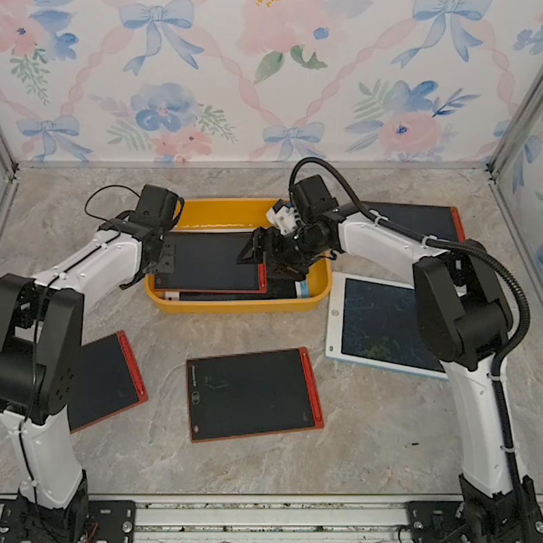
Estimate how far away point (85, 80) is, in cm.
108.7
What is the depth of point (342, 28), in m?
0.996
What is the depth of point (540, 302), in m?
1.011
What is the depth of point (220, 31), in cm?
100.7
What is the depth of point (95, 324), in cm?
96.8
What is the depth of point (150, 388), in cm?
89.2
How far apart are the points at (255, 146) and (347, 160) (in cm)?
23.7
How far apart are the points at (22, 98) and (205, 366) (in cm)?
69.6
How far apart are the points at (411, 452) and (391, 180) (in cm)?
61.0
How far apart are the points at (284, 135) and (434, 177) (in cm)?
36.9
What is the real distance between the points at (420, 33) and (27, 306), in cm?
87.9
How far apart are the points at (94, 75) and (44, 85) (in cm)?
11.5
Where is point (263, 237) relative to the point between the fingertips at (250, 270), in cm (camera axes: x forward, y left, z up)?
-6.1, -2.2, 6.7
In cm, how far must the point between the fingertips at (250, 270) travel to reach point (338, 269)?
18.8
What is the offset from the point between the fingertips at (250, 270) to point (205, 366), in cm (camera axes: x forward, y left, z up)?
-8.3, 8.5, -16.6
